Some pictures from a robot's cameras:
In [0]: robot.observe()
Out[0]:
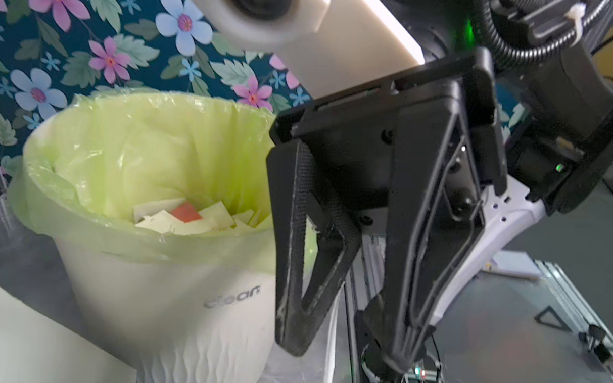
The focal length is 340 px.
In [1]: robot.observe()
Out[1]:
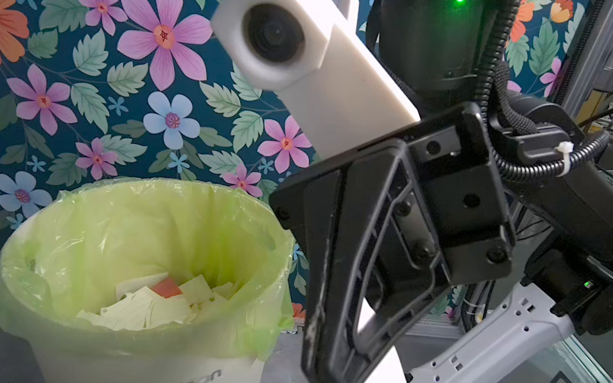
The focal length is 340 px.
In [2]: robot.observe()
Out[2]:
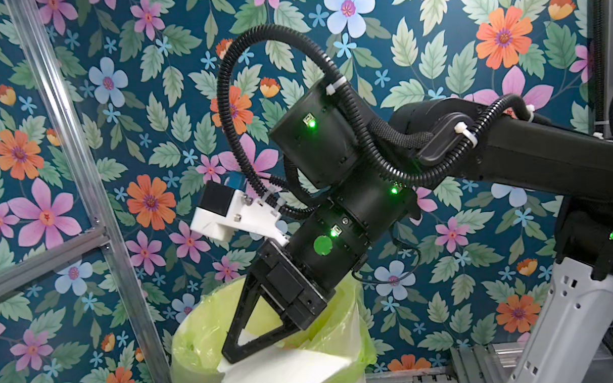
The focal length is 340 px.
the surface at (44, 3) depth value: 74.1 centimetres
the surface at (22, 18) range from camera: 72.6 centimetres
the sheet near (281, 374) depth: 28.1 centimetres
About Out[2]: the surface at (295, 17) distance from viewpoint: 64.0 centimetres
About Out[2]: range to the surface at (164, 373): 86.4 centimetres
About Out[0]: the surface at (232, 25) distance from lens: 11.8 centimetres
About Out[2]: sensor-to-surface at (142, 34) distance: 71.1 centimetres
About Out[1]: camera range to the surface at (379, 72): 13.5 centimetres
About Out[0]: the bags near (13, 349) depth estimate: 23.5 centimetres
